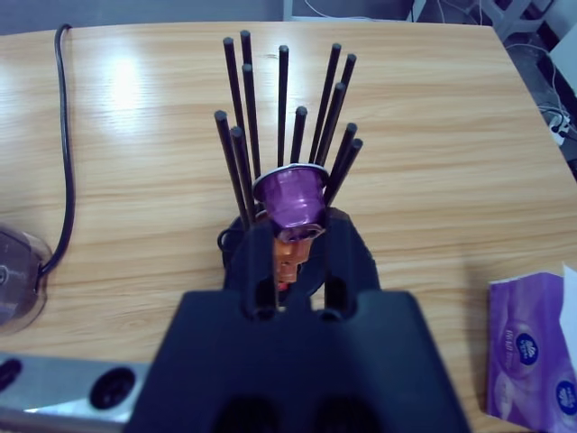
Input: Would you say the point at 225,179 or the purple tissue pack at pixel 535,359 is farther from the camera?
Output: point at 225,179
